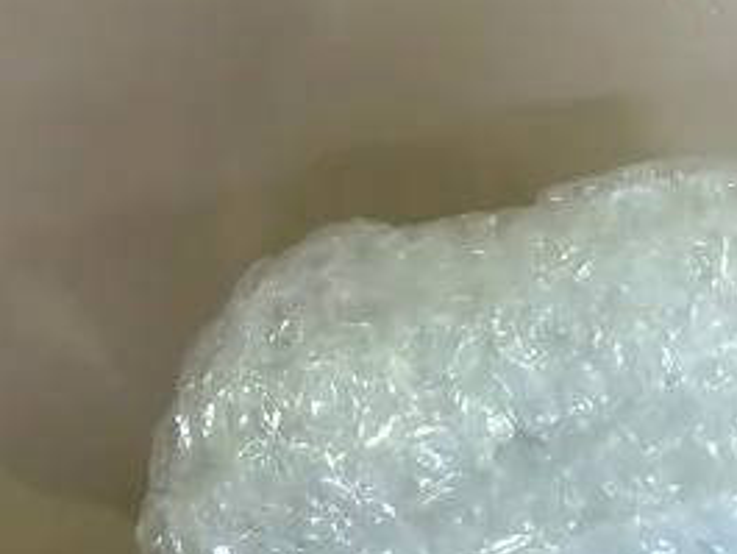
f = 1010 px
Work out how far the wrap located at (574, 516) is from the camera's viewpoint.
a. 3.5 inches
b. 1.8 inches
a
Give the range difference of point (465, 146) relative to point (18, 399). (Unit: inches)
-0.9 inches
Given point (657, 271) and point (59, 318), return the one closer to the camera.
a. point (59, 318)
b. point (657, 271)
b
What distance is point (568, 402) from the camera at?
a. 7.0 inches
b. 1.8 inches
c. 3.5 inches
c
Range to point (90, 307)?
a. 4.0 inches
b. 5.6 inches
b
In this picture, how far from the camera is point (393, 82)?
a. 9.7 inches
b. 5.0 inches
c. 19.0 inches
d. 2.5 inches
b
